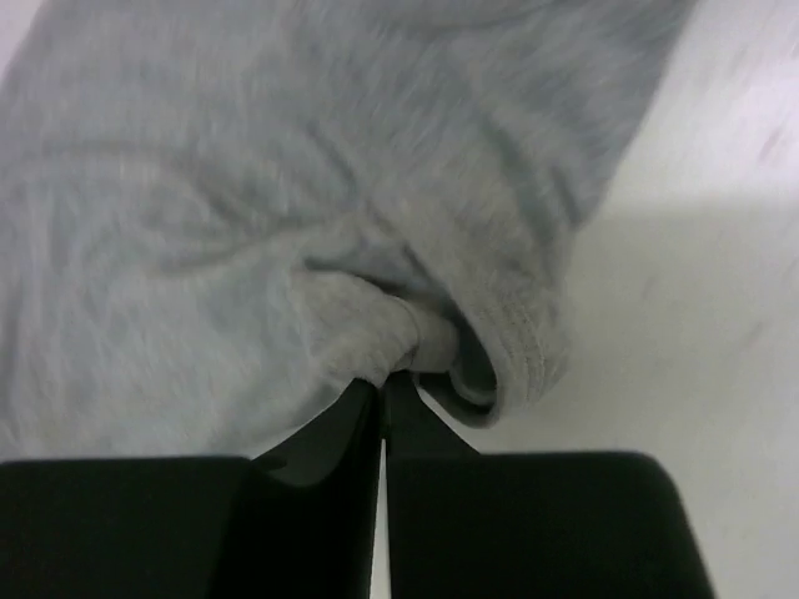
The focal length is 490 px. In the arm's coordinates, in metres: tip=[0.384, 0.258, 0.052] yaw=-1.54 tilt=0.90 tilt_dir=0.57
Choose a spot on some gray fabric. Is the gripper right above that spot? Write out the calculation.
Gray fabric: pixel (270, 202)
Where the gripper would land: (417, 354)
Gap right in the picture ~ -0.067 m
Gap up in the picture ~ 0.054 m
Picture right, in the arm's axes = (cos(yaw), sin(yaw)) = (cos(-1.54), sin(-1.54)) = (0.031, -1.000)
Picture up, in the arm's axes = (-sin(yaw), cos(yaw)) = (1.000, 0.031)
Move = gap right * picture right + gap up * picture up = -0.067 * (0.031, -1.000) + 0.054 * (1.000, 0.031) = (0.052, 0.069) m
Target = tip + move = (0.384, 0.258) + (0.052, 0.069) = (0.436, 0.327) m
Length of the move = sqrt(0.052**2 + 0.069**2) = 0.086 m
Lined up (within 0.02 m)? 0.086 >= 0.02, so no
